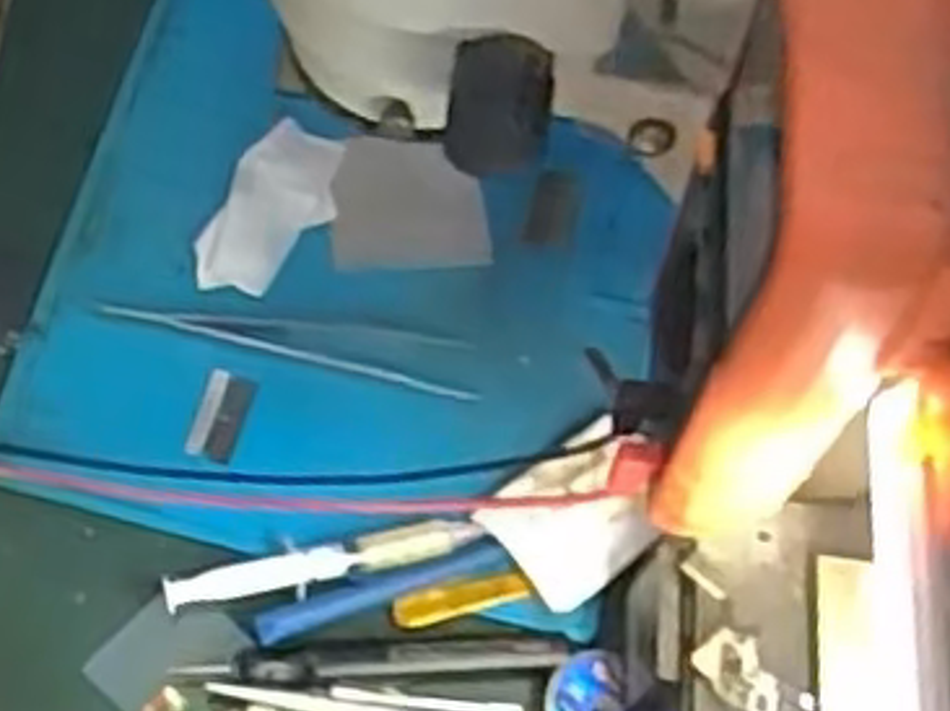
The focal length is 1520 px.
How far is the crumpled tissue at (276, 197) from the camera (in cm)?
65.0
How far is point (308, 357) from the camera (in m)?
0.62
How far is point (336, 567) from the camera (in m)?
0.58
